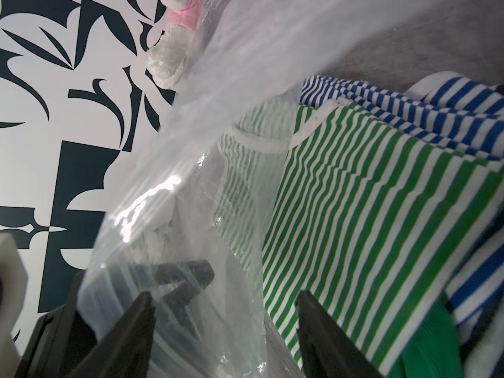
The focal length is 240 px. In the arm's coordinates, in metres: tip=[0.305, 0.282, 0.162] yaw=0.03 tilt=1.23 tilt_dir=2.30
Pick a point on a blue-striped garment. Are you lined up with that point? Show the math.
Blue-striped garment: at (478, 124)
Where the gripper would land if lowered vertically: (384, 289)
Offset right in the image ≈ 0.057 m
Offset up in the image ≈ 0.075 m
Image right, in the arm's axes = (cos(yaw), sin(yaw)) = (cos(0.03), sin(0.03)) = (1.000, 0.030)
Image up, in the arm's axes = (-sin(yaw), cos(yaw)) = (-0.030, 1.000)
Move = offset right × image right + offset up × image up = 0.057 × (1.000, 0.030) + 0.075 × (-0.030, 1.000) = (0.055, 0.077) m
Goal = tip + move = (0.305, 0.282) + (0.055, 0.077) = (0.360, 0.359) m
Length of the move = √(0.055² + 0.077²) = 0.095 m
Lined up (within 0.02 m)? 0.095 ≥ 0.02, so no
